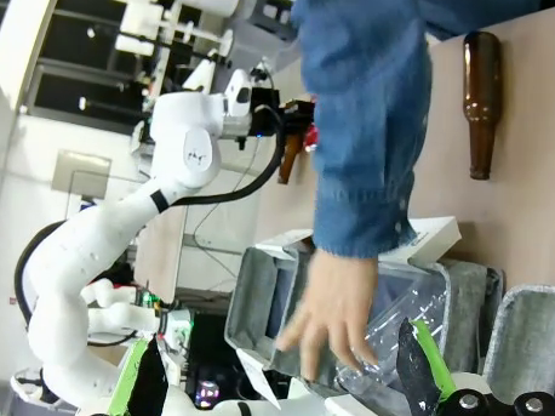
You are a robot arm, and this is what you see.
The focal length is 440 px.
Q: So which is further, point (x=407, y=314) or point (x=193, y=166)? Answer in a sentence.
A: Point (x=193, y=166) is farther.
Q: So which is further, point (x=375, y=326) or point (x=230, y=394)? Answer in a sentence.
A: Point (x=230, y=394) is farther.
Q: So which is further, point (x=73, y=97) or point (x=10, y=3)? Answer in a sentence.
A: Point (x=73, y=97) is farther.
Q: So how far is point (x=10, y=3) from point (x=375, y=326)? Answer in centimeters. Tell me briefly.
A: Just about 579.2cm.
